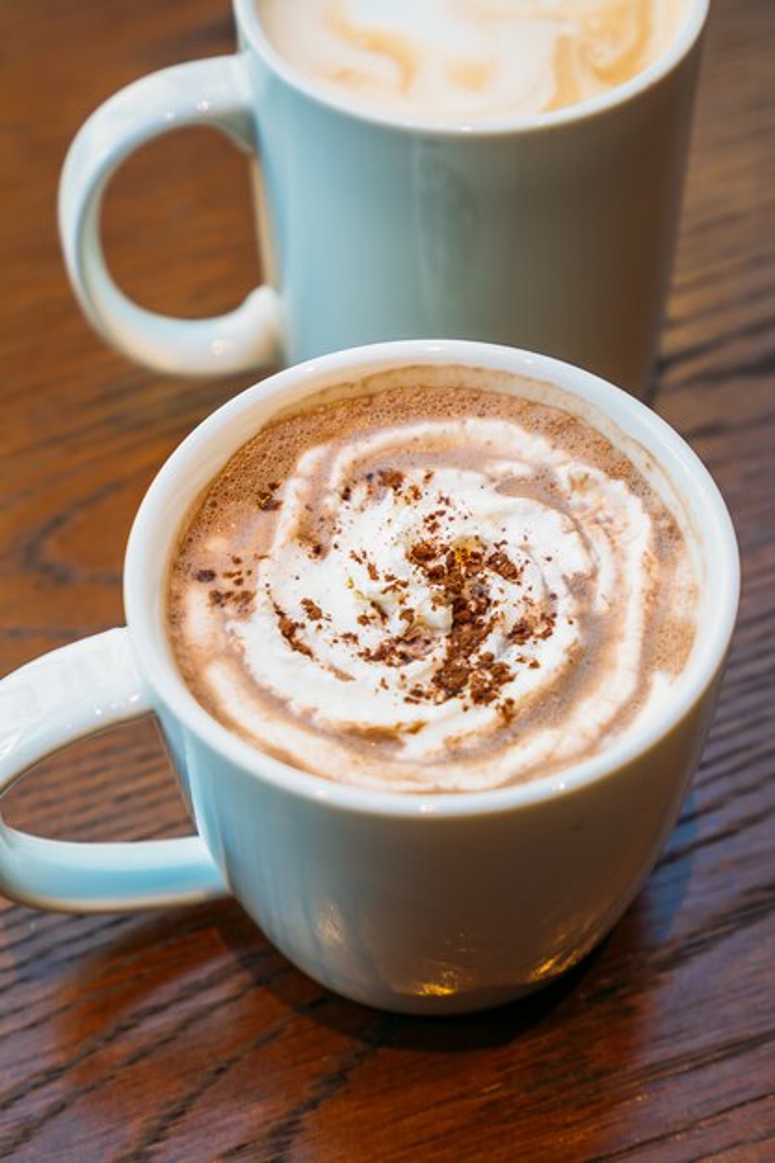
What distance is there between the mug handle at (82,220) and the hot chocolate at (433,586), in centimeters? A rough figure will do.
Around 13cm, point to point.

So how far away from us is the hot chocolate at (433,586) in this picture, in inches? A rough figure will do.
Around 16in.

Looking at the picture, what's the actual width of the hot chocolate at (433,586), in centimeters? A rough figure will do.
8cm

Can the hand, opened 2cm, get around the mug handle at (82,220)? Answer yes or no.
no

